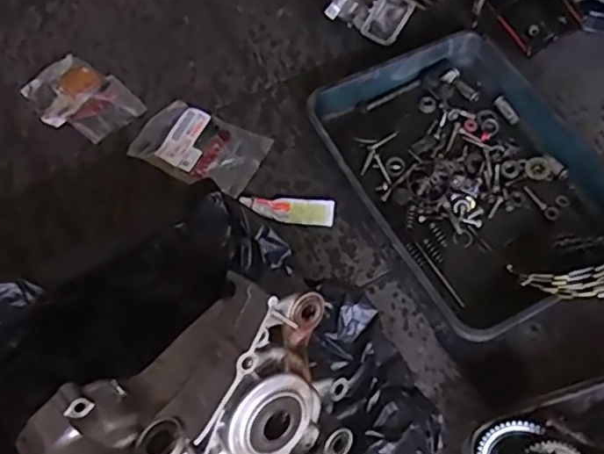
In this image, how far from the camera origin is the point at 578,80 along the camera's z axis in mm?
830

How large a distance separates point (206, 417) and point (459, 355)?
38.6 cm

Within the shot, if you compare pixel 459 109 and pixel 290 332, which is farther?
pixel 459 109

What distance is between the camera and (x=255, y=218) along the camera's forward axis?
1.763ft

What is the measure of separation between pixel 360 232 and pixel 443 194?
0.11 metres

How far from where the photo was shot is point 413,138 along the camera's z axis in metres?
0.77

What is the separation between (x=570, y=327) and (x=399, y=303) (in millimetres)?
185

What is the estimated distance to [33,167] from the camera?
744 millimetres

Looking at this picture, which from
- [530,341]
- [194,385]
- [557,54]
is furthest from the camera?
[557,54]

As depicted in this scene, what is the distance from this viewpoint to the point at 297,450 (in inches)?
17.21

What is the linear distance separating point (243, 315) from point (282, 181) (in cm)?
41.8

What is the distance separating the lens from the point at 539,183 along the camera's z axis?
2.454 ft

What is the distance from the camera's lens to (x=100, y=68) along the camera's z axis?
2.696 ft

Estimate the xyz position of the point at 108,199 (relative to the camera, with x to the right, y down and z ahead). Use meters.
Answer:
(-0.225, -0.032, 0.729)

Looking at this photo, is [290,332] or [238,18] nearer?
[290,332]

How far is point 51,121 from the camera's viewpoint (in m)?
0.77

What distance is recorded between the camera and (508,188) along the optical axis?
29.15 inches

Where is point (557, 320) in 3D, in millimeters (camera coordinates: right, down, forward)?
(277, 101, 678)

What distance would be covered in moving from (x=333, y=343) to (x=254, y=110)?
1.250 ft

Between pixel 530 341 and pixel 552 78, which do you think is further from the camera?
pixel 552 78

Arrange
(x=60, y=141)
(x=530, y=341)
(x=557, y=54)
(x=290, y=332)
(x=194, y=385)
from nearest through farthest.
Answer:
1. (x=194, y=385)
2. (x=290, y=332)
3. (x=530, y=341)
4. (x=60, y=141)
5. (x=557, y=54)

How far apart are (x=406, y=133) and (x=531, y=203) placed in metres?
0.17

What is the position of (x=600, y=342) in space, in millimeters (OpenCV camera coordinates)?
(320, 124, 670)
